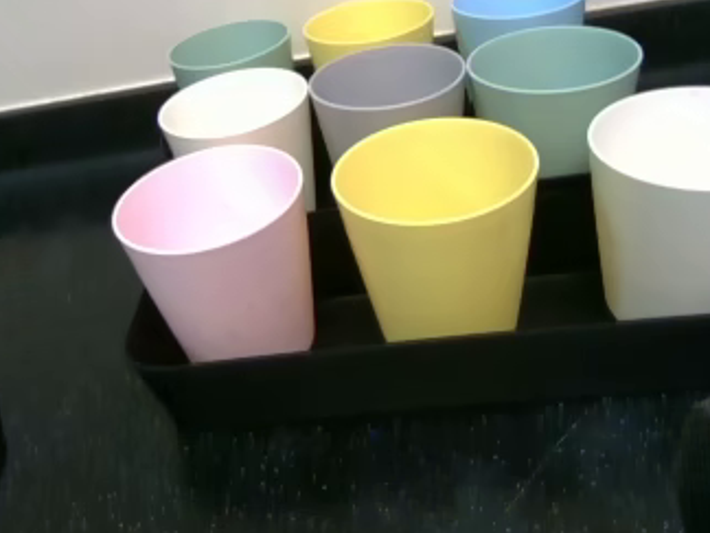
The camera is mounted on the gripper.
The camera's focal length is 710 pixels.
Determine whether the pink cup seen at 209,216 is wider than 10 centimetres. No.
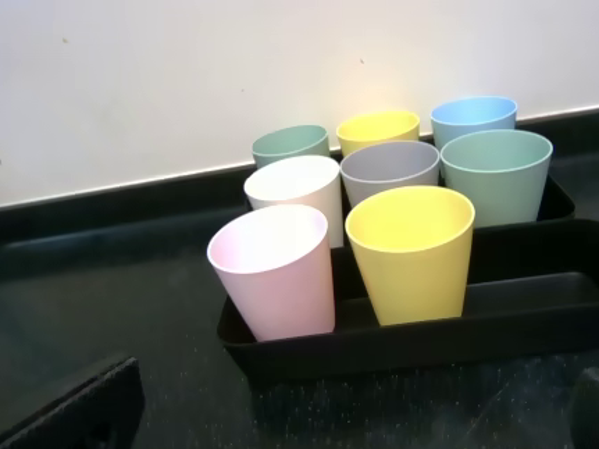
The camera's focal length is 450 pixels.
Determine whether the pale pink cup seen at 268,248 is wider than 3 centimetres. Yes.
